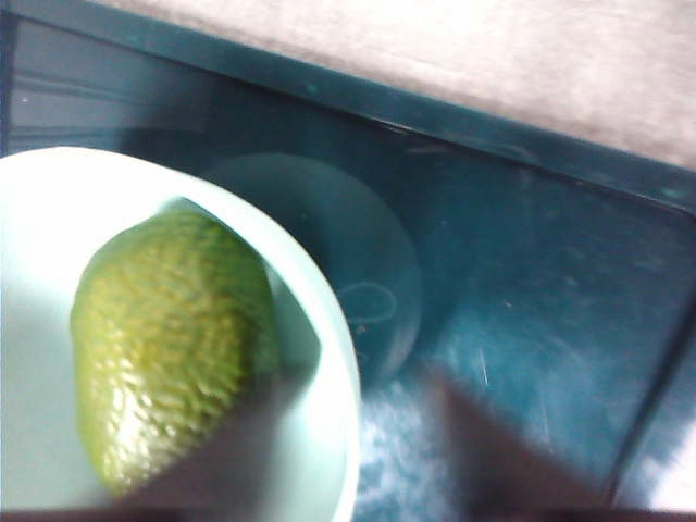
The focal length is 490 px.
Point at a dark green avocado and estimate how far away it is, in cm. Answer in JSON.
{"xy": [169, 343], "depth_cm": 11.0}
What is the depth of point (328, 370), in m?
0.111
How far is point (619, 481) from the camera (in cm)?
14.1
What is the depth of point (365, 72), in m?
0.137
